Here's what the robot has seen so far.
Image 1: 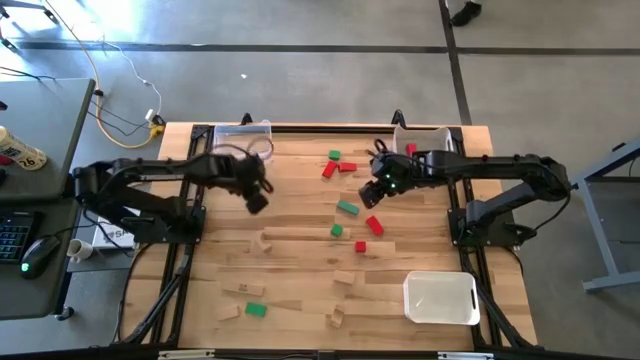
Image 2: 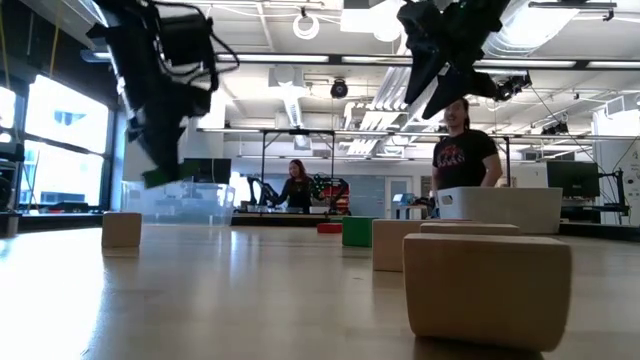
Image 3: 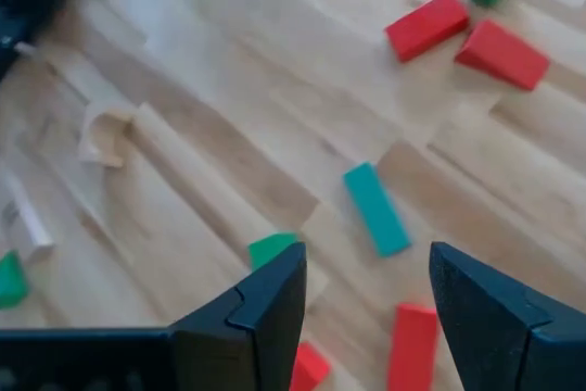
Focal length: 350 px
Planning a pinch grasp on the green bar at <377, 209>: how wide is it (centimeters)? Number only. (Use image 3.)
2.5

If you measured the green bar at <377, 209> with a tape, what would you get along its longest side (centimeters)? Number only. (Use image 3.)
7.4

